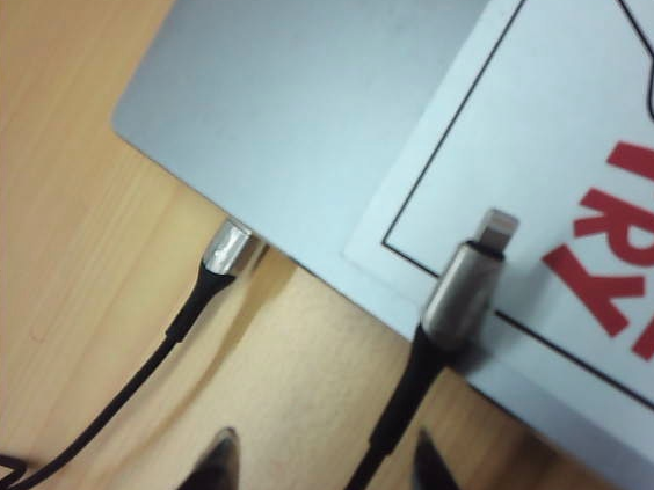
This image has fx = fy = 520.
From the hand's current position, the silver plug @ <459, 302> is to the right.
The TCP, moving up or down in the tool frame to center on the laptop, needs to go 2 inches up.
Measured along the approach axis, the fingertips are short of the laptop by 3 inches.
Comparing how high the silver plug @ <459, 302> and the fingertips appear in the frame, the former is higher.
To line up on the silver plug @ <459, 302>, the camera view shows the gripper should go up.
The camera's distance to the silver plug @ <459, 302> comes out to 4 inches.
